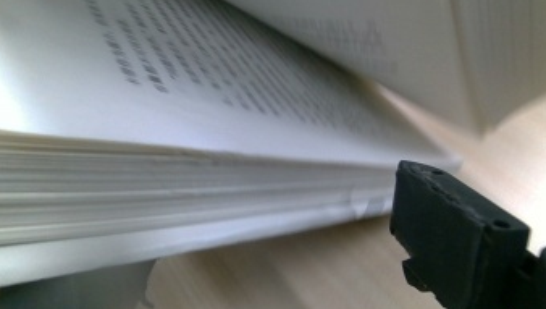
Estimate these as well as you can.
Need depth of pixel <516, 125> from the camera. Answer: 25.5cm
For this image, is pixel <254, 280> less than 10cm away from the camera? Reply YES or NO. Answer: NO
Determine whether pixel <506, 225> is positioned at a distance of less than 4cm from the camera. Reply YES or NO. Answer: NO
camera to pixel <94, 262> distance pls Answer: 5.9cm
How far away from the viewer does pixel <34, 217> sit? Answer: 5.2cm
